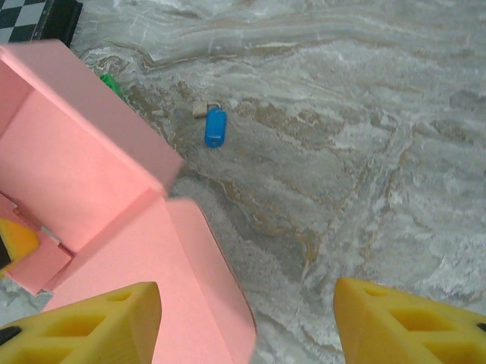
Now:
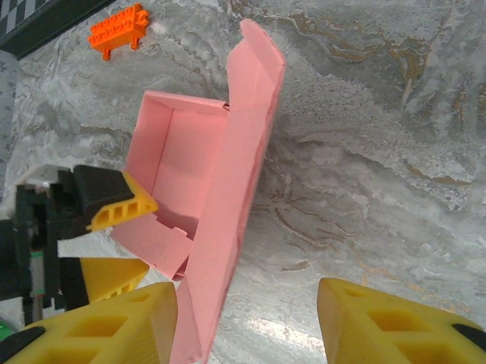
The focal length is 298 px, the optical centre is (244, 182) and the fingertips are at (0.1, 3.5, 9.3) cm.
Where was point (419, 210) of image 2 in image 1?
out of view
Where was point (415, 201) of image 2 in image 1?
[308, 363]
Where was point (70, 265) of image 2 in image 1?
out of view
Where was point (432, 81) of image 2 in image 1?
[322, 266]
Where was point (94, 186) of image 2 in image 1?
out of view
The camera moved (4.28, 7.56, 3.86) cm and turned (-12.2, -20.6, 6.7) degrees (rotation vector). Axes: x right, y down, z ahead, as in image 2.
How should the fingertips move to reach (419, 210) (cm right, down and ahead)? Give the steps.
Match in image 1: out of view, so can't triangulate
Depth by eye ~ 19.5 cm
Right of the camera ~ 11.6 cm
Down from the camera ~ 1.9 cm
Offset = (right, down, depth) - fingertips = (11.6, 1.9, 19.5) - (0.1, 3.5, 9.3) = (11.5, -1.6, 10.2) cm
Is that point where the fingertips would close? no
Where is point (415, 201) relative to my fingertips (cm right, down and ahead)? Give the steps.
Match in image 1: (308, 363)
Lens distortion: small
Without the rotation = (308, 363) rotated by (12.2, 20.6, -6.7) degrees = (441, 291)
Shift in y = 291 - 201 = 90 px
Pixels from centre = 291 - 182 = 109 px
Depth = (focal length * move down - pixels from centre * move ahead) / shift = (298 * 7.56 - 109 * 3.86) / 90 = (2252.88 - 420.74) / 90 = 1832.14 / 90 = 20.4 cm
Right of the camera ~ 11.9 cm
Down from the camera ~ 1.3 cm
Offset = (right, down, depth) - fingertips = (11.9, 1.3, 20.4) - (0.1, 3.5, 9.3) = (11.8, -2.2, 11.1) cm
Is that point where the fingertips would close? no
